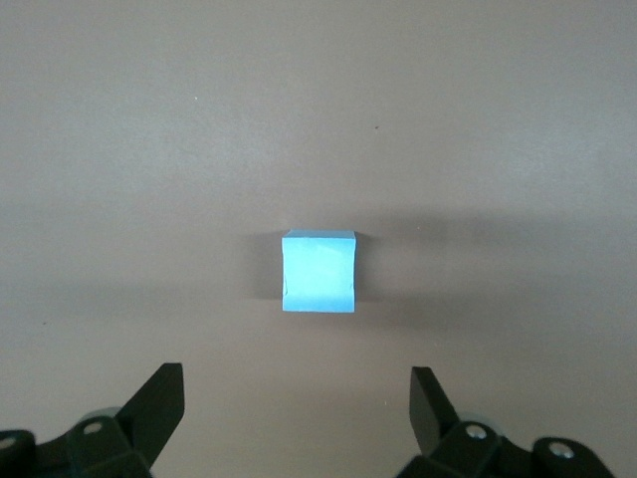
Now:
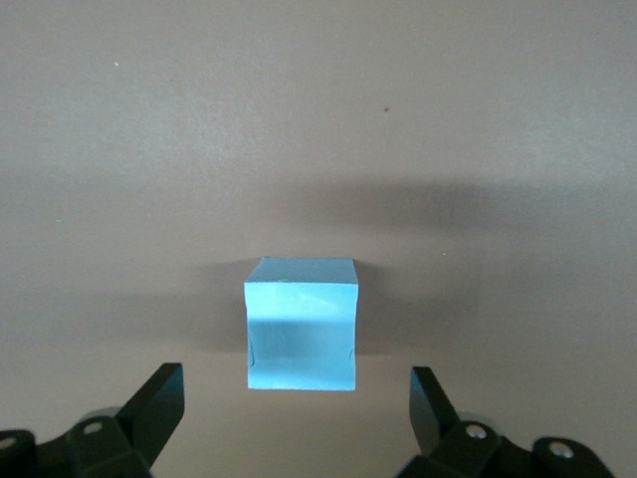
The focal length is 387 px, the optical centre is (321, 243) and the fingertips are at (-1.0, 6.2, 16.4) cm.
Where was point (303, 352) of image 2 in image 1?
[320, 286]
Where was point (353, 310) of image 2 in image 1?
[352, 256]
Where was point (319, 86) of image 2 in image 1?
[331, 111]
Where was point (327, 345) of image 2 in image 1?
[335, 280]
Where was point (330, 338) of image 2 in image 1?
[337, 275]
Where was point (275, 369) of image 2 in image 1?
[301, 298]
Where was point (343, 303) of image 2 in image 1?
[346, 251]
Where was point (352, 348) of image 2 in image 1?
[352, 283]
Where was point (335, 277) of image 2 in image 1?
[341, 235]
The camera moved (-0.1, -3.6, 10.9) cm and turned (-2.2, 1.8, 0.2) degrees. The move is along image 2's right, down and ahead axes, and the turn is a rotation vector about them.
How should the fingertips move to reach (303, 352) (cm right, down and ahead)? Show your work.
Same point in image 1: (320, 286)
Lens distortion: small
Corrected for the turn = (320, 286) rotated by (2.2, -1.8, -0.2) degrees = (308, 271)
Disparity in y = 271 − 352 = -81 px
Pixels from centre = 271 − 243 = 28 px
Depth = (focal length × move down − pixels from centre × move ahead) / disparity = (387 × (-3.6) − 28 × 10.9) / (-81) = (-1393.2 − 305.2) / (-81) = -1698.4 / (-81) = 21.0 cm
Right of the camera = (x − centre x) × depth / focal length = (303 − 321) × 21.0 / 387 = -1.0 cm
Down from the camera = (y − centre y) × depth / focal length = (352 − 243) × 21.0 / 387 = 5.9 cm
From the fingertips = (right, down, depth) − fingertips = (-1.0, 5.9, 21.0) − (-1.0, 6.2, 16.4) = (0.0, -0.3, 4.6) cm
If I closed now, would that point be between the fingertips? no
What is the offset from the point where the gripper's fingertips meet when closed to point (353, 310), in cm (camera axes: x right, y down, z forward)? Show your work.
Same point in image 1: (352, 256)
Lens distortion: small
Corrected for the turn = (352, 256) rotated by (2.2, -1.8, -0.2) degrees = (340, 241)
Disparity in y = 241 − 310 = -69 px
Pixels from centre = 241 − 243 = -2 px
Depth = (focal length × move down − pixels from centre × move ahead) / disparity = (387 × (-3.6) − (-2) × 10.9) / (-69) = (-1393.2 − (-21.8)) / (-69) = -1371.4 / (-69) = 19.9 cm
Right of the camera = (x − centre x) × depth / focal length = (353 − 321) × 19.9 / 387 = 1.6 cm
Down from the camera = (y − centre y) × depth / focal length = (310 − 243) × 19.9 / 387 = 3.4 cm
From the fingertips = (right, down, depth) − fingertips = (1.6, 3.4, 19.9) − (-1.0, 6.2, 16.4) = (2.6, -2.8, 3.5) cm
If I closed now, would that point be between the fingertips? no
